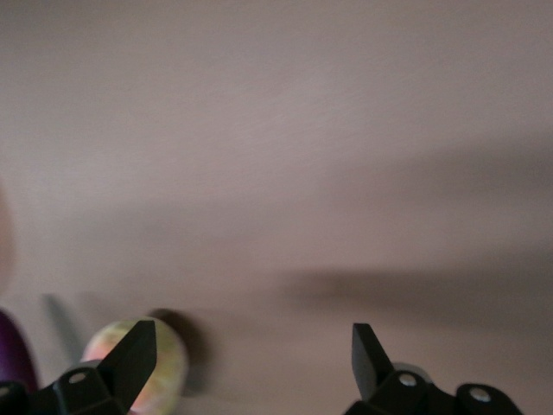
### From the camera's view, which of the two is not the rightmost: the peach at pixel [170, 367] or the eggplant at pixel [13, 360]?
The eggplant.

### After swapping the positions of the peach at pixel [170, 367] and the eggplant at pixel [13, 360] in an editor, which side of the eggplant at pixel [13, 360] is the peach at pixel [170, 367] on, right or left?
Left.

